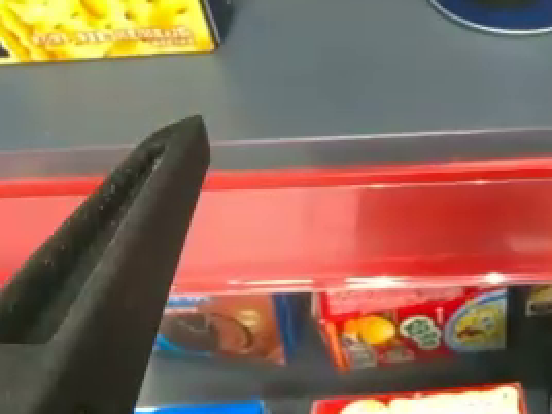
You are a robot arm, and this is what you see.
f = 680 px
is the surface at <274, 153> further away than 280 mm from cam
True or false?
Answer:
false
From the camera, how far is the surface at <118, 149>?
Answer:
I'd estimate 226 mm.
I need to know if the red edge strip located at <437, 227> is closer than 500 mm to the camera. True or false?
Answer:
true
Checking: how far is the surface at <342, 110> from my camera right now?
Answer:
About 219 mm from the camera.
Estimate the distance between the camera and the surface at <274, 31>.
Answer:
Close to 248 mm.
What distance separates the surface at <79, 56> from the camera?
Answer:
254 mm or so.
